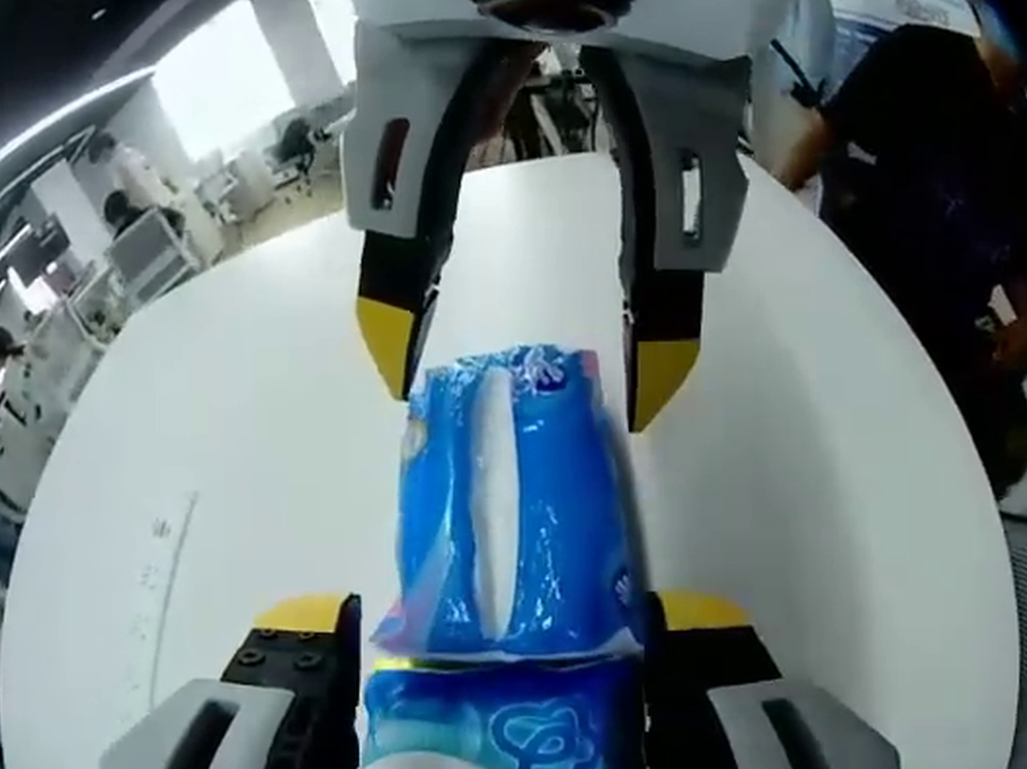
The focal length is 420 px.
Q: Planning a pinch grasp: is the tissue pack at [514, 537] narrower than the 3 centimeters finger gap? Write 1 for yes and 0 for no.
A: 0
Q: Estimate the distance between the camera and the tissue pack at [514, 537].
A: Measured from the camera, the tissue pack at [514, 537] is 13.0 centimeters away.
